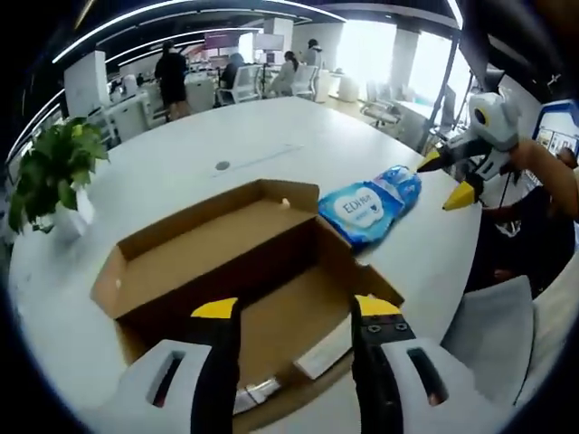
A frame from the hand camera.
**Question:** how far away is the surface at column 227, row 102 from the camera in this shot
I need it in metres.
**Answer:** 2.159

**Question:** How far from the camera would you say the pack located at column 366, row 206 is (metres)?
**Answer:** 0.340

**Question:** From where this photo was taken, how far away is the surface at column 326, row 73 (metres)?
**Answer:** 3.319

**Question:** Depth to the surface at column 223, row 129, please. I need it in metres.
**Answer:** 0.621

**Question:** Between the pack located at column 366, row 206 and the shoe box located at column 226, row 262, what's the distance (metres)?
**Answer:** 0.264

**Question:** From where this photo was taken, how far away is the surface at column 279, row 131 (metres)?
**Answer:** 0.624

